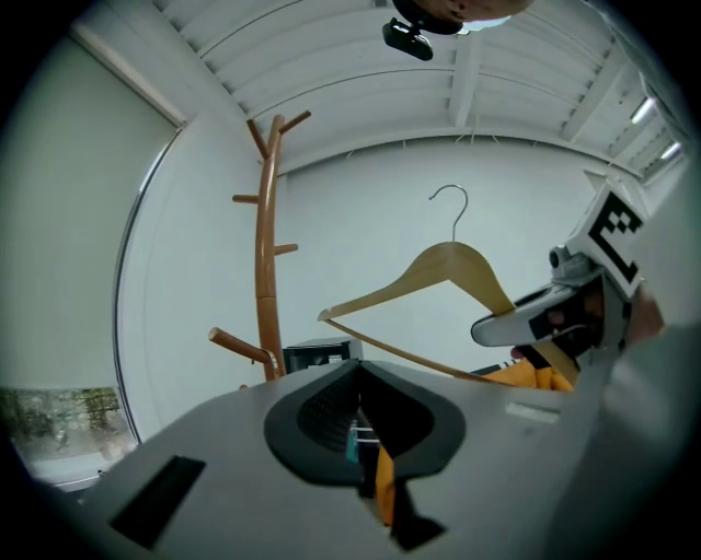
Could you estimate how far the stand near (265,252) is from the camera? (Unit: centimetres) 24.8 centimetres.
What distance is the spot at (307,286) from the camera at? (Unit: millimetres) 1363 millimetres.
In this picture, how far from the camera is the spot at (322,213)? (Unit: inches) 57.5 inches.
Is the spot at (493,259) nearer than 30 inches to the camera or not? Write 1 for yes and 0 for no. 0
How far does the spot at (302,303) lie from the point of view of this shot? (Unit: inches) 52.9 inches.
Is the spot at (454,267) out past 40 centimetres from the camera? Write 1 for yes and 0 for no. 0
